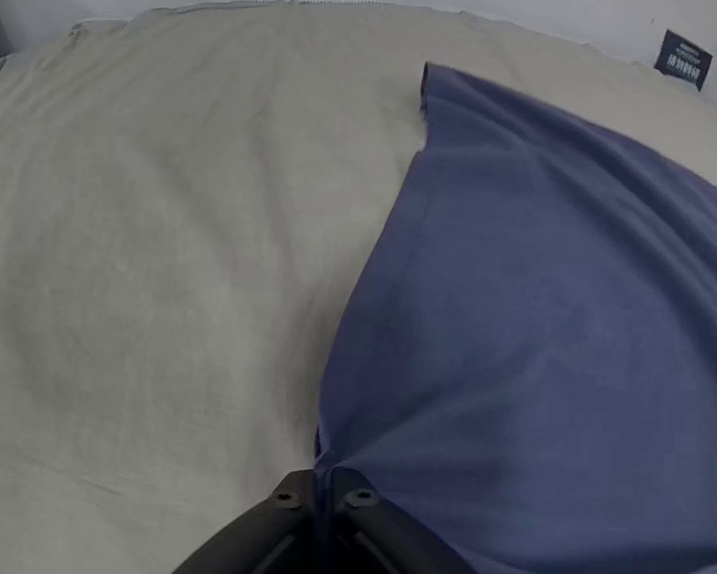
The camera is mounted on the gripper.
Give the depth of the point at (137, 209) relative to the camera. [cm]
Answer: 22.0 centimeters
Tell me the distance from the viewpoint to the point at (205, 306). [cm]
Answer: 18.2 centimeters
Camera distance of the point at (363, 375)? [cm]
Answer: 16.3 centimeters
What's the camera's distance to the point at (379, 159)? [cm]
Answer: 25.7 centimeters
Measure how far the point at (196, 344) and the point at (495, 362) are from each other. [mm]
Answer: 144 millimeters
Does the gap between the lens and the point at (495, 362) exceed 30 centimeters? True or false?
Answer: false
